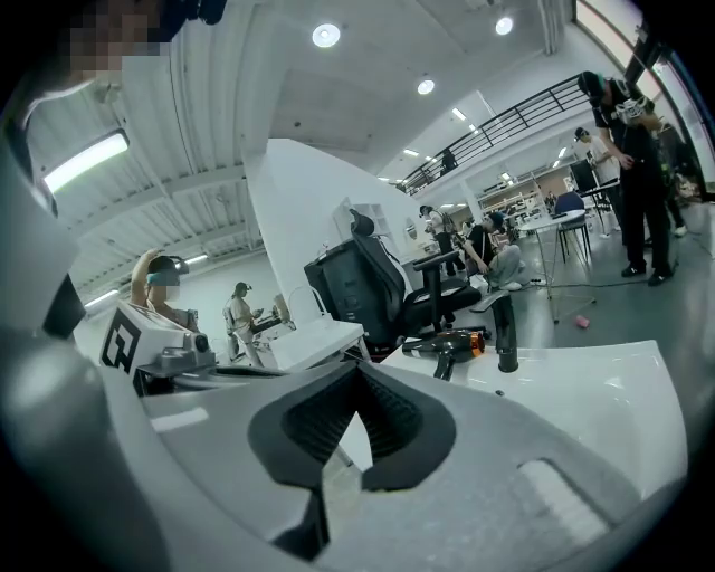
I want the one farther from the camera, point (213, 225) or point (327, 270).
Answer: point (213, 225)
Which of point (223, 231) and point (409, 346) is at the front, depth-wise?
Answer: point (409, 346)
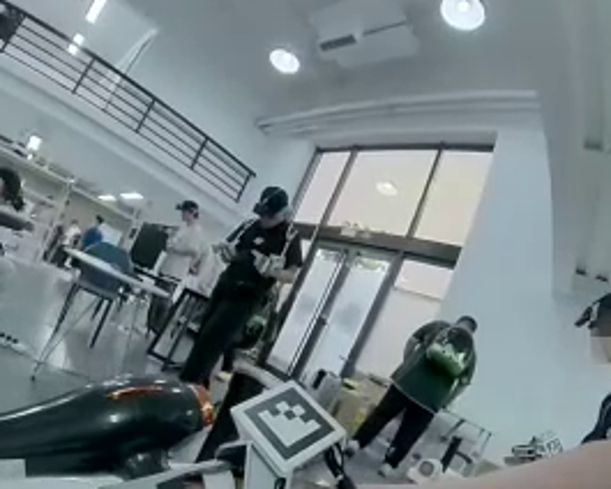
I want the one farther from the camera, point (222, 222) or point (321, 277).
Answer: point (222, 222)
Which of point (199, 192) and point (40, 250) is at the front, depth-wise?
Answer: point (40, 250)
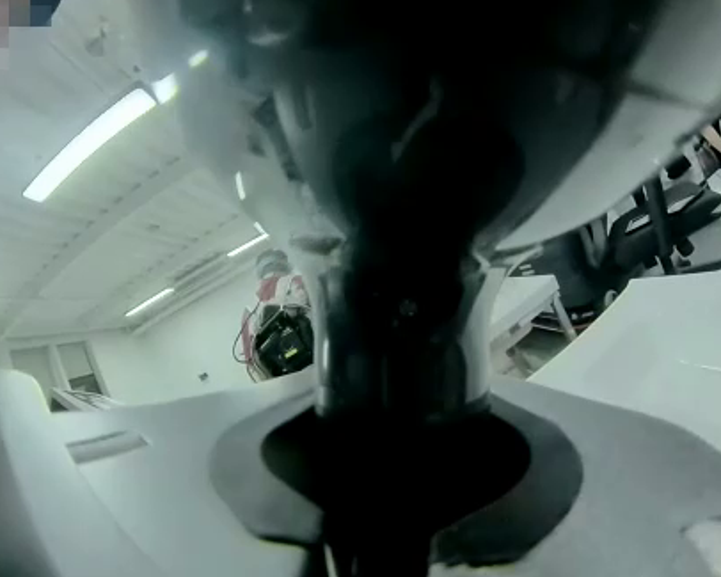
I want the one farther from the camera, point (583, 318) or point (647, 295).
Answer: point (583, 318)
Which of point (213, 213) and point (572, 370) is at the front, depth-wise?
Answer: point (572, 370)
